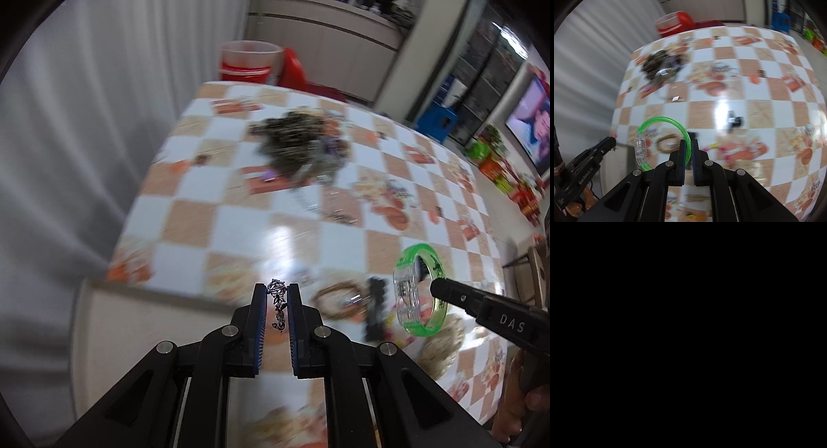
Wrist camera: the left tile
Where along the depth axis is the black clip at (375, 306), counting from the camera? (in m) Around 0.23m
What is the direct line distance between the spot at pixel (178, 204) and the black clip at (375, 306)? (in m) Around 0.29m
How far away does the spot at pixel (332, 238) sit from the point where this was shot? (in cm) Around 27cm
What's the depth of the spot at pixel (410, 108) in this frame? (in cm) Around 128cm
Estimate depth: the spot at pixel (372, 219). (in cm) Around 29cm
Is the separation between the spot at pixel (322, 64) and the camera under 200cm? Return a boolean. True
